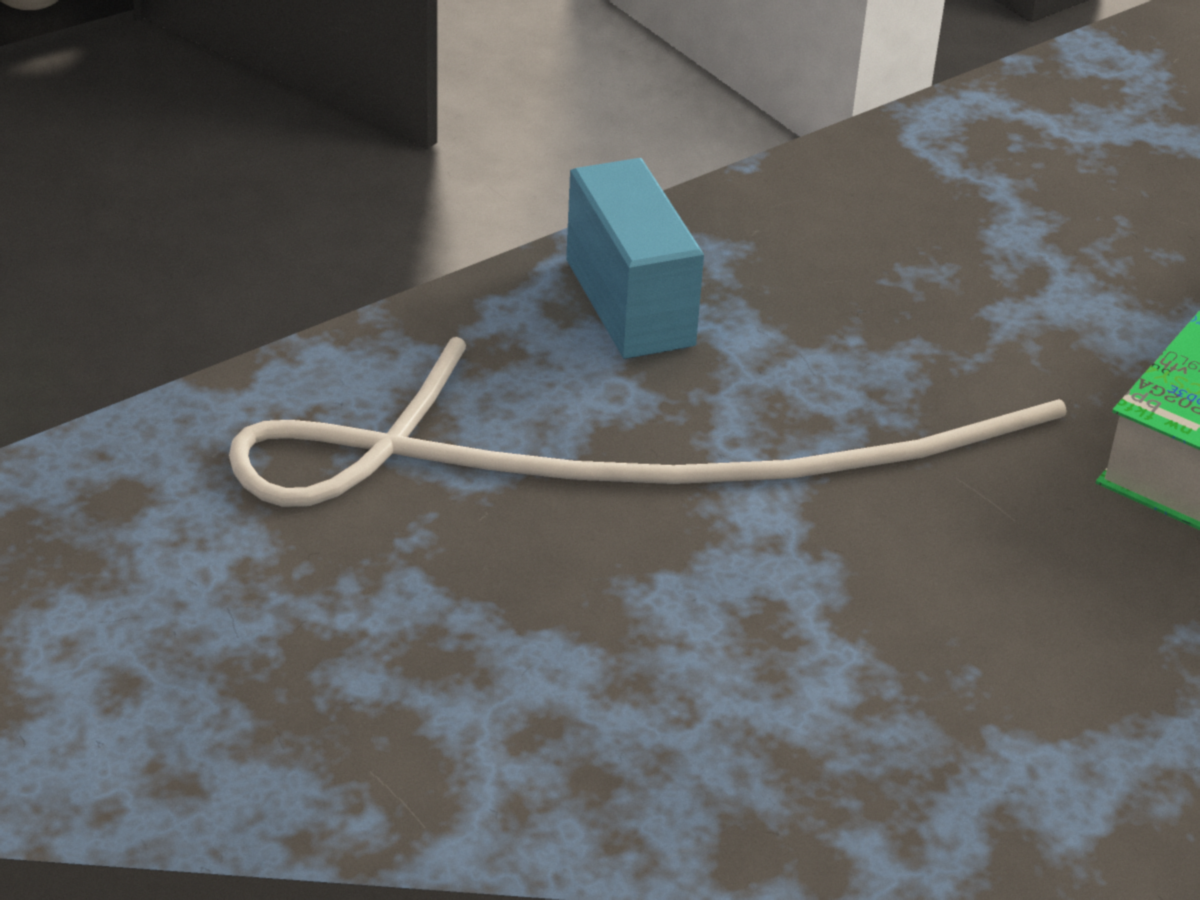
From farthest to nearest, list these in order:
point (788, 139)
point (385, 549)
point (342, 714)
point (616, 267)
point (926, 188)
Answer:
1. point (788, 139)
2. point (926, 188)
3. point (616, 267)
4. point (385, 549)
5. point (342, 714)

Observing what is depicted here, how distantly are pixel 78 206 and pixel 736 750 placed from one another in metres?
1.610

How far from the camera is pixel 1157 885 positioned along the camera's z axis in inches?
20.66

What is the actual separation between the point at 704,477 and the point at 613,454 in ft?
0.086

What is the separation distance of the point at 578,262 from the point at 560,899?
231 mm

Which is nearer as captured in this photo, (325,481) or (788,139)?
(325,481)

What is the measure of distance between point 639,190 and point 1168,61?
0.227 metres

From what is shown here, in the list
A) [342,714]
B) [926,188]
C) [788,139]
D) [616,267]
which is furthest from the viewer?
[788,139]

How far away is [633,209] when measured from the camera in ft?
2.152

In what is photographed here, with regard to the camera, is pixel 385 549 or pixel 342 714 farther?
pixel 385 549

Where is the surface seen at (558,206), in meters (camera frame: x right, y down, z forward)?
(-0.036, -0.212, 2.093)

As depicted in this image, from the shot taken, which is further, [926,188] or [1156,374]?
[926,188]

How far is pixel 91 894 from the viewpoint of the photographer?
0.495 meters

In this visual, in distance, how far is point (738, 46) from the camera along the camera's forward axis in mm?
2215

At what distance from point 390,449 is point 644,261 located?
8.5cm

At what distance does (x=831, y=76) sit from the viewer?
211.9 cm

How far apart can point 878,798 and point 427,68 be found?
1.621 metres

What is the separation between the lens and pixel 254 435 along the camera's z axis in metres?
0.622

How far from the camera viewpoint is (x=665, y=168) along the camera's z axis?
7.042 ft

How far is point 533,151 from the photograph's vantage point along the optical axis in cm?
215.8

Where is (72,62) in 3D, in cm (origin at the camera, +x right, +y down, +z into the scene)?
(-49.1, -36.1, 223.8)

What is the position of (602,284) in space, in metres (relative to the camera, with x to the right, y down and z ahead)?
(0.001, -0.046, 0.663)

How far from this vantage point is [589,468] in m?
0.616
